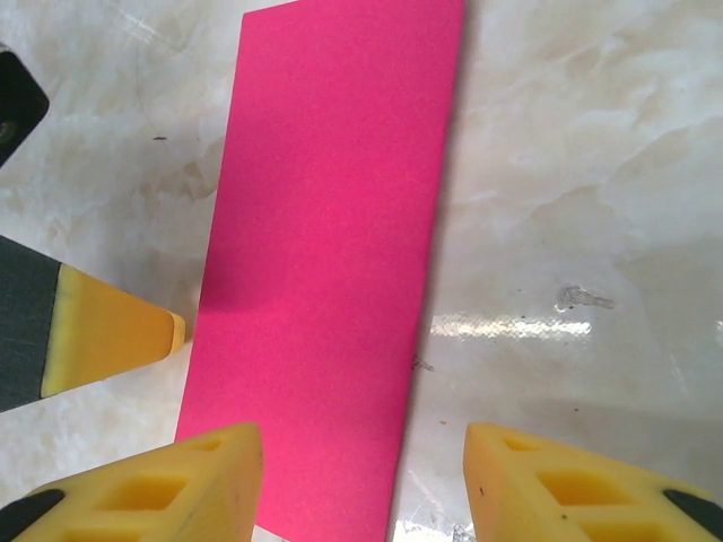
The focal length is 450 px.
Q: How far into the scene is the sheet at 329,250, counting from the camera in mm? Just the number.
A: 162
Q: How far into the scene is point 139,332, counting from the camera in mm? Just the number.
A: 131
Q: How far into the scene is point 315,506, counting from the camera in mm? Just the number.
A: 153
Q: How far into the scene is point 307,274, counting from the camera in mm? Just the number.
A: 166
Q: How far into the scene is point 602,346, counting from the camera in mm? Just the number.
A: 117
